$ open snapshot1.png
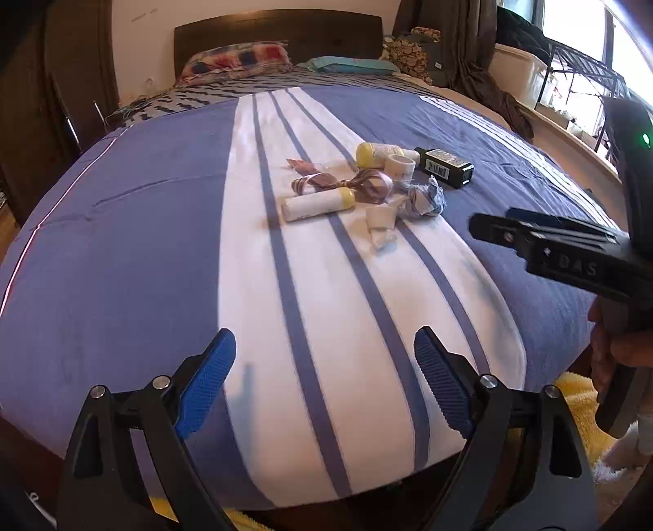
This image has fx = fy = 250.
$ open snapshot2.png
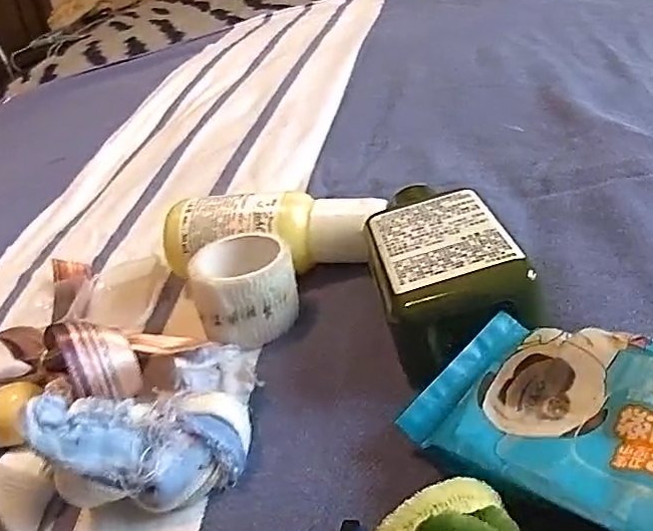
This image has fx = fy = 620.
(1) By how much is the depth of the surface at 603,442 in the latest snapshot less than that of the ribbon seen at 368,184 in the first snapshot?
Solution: 4.9in
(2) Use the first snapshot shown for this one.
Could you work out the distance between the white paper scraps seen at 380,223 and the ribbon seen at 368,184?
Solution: Roughly 2.0in
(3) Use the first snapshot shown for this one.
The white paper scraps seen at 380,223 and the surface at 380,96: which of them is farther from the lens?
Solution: The surface at 380,96
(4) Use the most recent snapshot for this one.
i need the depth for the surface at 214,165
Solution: Roughly 13.6in
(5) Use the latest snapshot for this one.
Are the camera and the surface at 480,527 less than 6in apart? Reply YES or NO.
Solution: YES
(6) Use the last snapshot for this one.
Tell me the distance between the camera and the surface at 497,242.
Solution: Roughly 6.5in
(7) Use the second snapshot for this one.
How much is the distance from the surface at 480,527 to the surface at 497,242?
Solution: Roughly 3.5in
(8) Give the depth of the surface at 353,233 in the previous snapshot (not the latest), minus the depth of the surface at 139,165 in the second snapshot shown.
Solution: -7.3in
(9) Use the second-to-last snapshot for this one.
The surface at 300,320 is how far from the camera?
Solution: Roughly 6.0in
